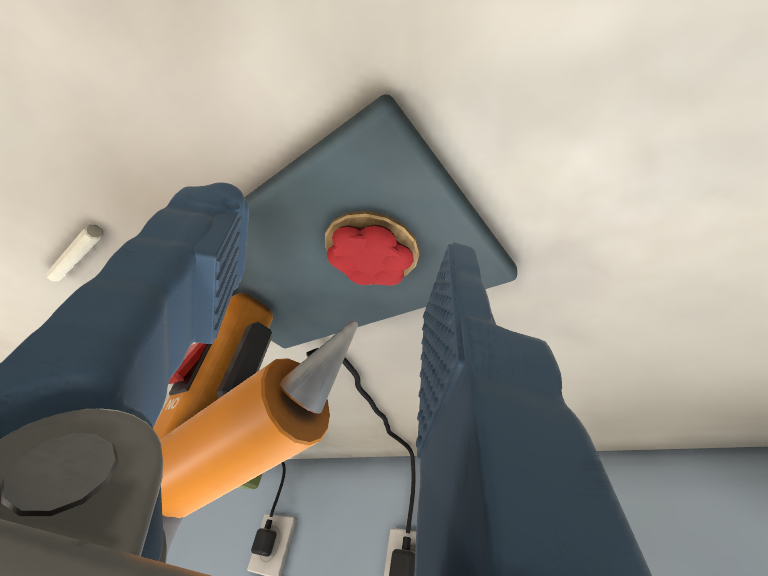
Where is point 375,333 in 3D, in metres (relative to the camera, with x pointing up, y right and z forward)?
(-0.036, -0.007, 0.308)

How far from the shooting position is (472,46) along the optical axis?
0.450 ft

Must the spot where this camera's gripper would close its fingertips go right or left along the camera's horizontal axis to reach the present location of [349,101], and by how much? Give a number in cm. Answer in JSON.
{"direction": "left", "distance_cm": 3.3}

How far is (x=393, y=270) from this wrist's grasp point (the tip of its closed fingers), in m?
0.06

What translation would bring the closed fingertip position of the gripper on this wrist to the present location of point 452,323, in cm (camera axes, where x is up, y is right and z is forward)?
(-1.2, -0.2, -5.1)

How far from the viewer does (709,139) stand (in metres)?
0.15

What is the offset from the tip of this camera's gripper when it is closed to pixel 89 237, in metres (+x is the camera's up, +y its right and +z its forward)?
(0.030, -0.212, 0.111)

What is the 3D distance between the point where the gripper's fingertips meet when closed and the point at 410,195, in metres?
0.05

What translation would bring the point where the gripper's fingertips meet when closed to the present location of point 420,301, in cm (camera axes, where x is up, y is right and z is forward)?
(-1.2, 0.4, 9.9)

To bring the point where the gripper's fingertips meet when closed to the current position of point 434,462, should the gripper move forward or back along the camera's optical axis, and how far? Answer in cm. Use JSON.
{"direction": "back", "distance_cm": 6.4}

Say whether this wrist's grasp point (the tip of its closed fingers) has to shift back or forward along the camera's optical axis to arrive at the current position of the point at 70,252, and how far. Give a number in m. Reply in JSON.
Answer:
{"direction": "forward", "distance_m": 0.130}

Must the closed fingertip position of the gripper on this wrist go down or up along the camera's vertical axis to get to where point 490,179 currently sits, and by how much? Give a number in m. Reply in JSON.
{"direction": "up", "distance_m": 0.047}

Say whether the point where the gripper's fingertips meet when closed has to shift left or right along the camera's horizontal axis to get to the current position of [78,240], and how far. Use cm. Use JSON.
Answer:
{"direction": "left", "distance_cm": 22.4}

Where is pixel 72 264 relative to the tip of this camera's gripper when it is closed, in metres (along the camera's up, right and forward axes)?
(0.014, -0.250, 0.145)

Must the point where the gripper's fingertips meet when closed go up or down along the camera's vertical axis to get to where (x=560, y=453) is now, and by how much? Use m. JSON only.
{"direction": "down", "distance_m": 0.028}

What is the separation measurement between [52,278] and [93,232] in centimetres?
9.4

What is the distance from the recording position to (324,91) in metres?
0.16

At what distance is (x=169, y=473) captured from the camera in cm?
18.0
